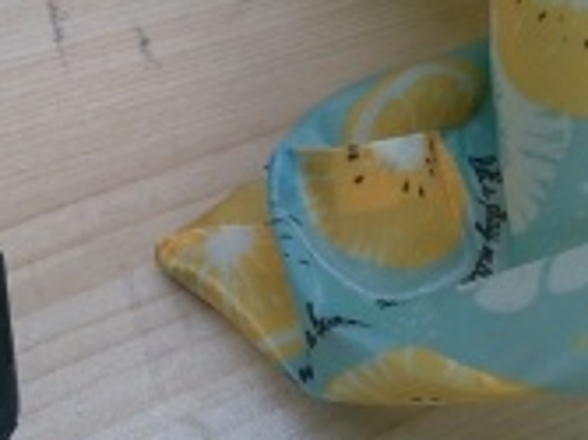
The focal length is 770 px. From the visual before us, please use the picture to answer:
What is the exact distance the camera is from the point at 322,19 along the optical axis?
20.3 cm

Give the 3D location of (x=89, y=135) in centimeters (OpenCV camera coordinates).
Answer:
(-4.9, -2.0, 18.3)

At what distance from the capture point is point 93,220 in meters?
0.170

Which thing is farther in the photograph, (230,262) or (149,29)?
(149,29)

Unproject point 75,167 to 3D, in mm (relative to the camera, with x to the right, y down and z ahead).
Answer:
(-51, -12, 178)

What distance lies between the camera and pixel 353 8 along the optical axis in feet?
0.671

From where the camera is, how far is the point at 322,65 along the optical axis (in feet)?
0.636

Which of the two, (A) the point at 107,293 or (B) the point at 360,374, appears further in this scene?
(A) the point at 107,293

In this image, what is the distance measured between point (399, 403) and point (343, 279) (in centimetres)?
2.6

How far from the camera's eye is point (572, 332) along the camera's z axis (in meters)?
0.119

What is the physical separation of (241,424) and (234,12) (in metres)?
0.112

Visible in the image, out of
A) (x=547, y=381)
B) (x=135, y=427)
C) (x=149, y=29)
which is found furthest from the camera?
(x=149, y=29)

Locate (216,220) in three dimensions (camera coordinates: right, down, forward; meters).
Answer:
(-0.016, 0.000, 0.159)

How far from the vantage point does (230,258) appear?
0.502 ft

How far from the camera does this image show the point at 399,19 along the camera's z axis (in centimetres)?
20.2

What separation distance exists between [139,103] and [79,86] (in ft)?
0.056

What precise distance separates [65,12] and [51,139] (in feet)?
0.144

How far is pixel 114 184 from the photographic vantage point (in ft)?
0.573

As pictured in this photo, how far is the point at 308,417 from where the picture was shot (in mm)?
145

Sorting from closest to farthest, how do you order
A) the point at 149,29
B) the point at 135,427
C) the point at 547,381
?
the point at 547,381
the point at 135,427
the point at 149,29

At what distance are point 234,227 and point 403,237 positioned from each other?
0.111 feet

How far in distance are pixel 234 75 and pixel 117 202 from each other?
4.5 centimetres
